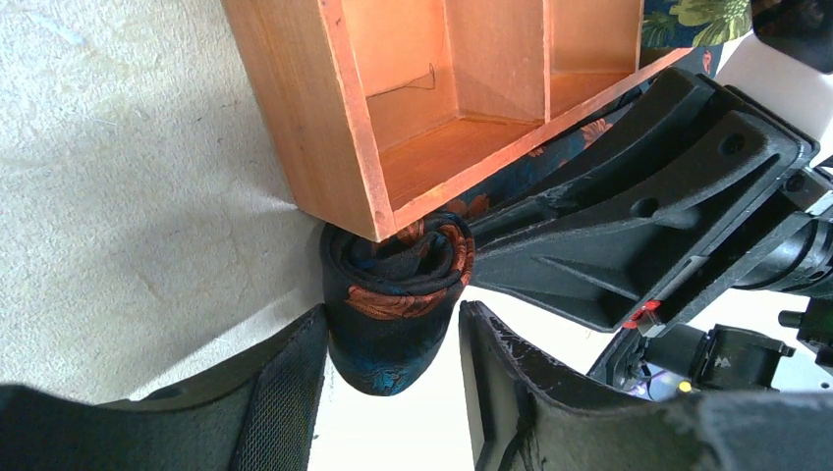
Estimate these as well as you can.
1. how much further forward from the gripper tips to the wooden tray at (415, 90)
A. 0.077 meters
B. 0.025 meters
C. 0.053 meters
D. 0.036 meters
A.
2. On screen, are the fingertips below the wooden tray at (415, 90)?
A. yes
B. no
A.
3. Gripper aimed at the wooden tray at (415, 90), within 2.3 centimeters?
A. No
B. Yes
A.
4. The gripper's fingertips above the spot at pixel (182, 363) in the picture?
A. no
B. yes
B.
